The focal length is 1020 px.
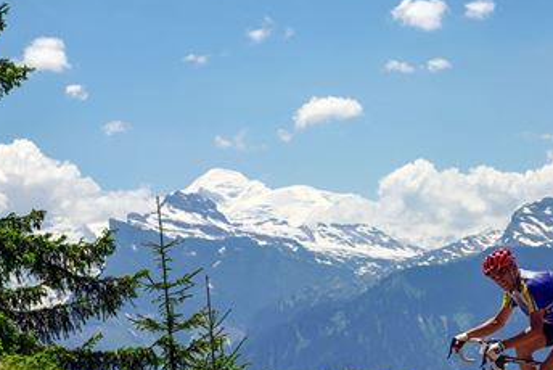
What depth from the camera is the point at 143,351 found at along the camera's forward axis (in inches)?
1013

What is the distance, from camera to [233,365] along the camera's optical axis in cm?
2616

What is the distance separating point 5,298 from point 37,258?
1.42 metres

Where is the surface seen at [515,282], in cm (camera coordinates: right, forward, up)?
(244, 1033, -99)

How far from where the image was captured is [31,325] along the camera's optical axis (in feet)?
83.3

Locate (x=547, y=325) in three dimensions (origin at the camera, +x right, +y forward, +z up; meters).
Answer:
(2.85, 10.61, -1.48)

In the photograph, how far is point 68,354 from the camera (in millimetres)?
24014

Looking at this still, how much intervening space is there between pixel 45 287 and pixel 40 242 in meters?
1.88

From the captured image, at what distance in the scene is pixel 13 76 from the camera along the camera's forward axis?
23976mm

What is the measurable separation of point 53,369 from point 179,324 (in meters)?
13.0

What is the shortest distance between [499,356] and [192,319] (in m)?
19.1

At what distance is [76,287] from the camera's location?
82.7 feet

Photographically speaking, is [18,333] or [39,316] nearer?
[18,333]

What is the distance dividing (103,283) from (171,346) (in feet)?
10.0

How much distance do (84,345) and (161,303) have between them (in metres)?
5.14

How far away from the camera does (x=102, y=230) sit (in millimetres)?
24078

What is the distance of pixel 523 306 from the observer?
10.6 metres

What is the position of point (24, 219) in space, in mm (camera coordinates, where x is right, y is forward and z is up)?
(-5667, 23491, -788)

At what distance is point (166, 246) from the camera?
29.1 m
